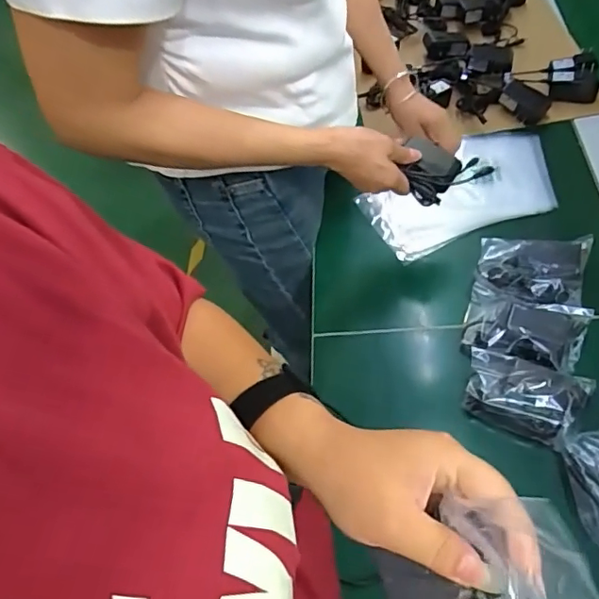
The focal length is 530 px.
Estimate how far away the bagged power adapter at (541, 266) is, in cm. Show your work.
Edge pixels: (477, 262), (585, 269)
Real span ≈ 13.5 cm
Span in pixels = sqrt((585 - 477)^2 + (269 - 262)^2) = 108 px
Depth = focal length * real span / span in pixels = 530 * 13.5 / 108 = 66.2 cm
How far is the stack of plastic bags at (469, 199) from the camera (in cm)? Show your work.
Edge pixels: (370, 225), (544, 160)
Real span ≈ 27.3 cm
Span in pixels = sqrt((544 - 370)^2 + (225 - 160)^2) = 186 px
Depth = focal length * real span / span in pixels = 530 * 27.3 / 186 = 77.8 cm
